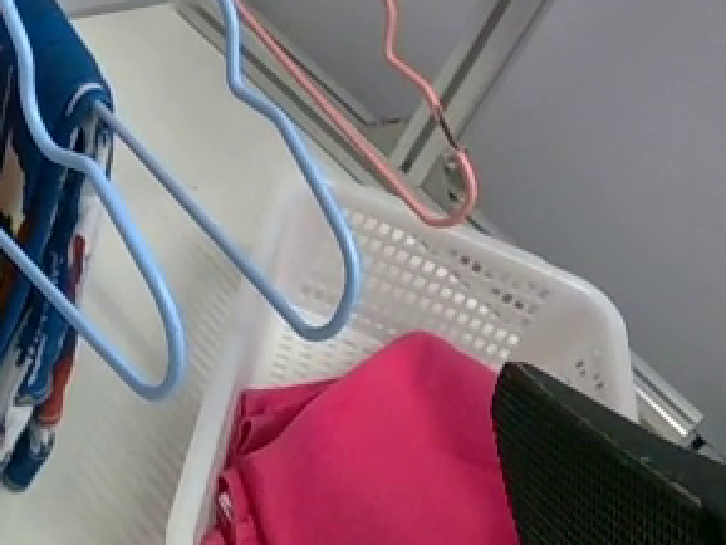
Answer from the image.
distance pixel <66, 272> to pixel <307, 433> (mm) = 253
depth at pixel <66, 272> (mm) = 386
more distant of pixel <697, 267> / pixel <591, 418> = pixel <697, 267>
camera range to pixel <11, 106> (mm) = 360
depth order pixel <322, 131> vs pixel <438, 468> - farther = pixel <322, 131>
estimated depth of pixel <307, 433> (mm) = 604
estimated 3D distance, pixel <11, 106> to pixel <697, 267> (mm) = 629
